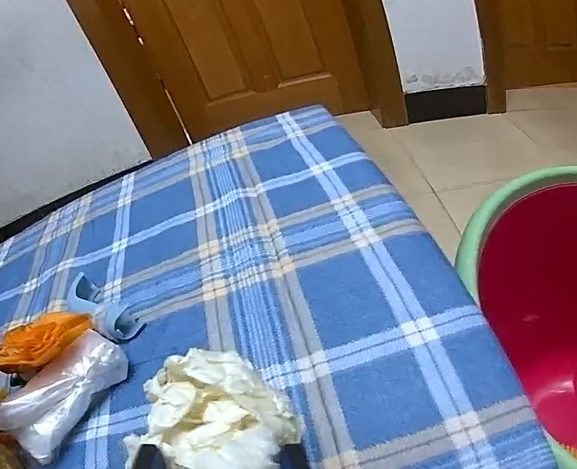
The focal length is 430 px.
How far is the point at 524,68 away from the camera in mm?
1670

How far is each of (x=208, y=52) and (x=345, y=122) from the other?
612 millimetres

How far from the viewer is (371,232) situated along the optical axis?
0.745 feet

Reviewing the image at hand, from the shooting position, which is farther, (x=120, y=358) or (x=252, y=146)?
(x=252, y=146)

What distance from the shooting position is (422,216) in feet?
3.738

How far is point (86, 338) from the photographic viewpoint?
0.183 metres

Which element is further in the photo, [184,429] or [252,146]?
[252,146]

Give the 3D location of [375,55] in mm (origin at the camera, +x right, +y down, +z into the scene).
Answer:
(328, -661, 1432)

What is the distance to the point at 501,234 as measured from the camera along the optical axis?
10.31 inches

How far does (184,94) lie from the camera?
1.701 meters

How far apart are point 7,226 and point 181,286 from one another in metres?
1.885

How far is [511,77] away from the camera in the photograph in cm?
169.5

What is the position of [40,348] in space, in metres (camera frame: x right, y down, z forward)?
(-0.118, 0.049, 0.172)

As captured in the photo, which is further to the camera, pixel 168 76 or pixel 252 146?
pixel 168 76

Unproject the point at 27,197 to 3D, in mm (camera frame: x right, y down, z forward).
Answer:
(-1110, -224, 1607)

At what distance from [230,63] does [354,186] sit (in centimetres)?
156.2

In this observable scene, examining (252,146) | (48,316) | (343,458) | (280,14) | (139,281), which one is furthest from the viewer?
(280,14)

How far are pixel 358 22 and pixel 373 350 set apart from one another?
5.051 ft

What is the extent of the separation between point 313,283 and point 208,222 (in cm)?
10.0

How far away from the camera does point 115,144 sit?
1.554 metres

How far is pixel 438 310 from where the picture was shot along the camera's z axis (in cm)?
17.8

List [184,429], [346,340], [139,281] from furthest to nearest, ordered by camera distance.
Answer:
[139,281] → [346,340] → [184,429]

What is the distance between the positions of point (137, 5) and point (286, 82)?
677 mm
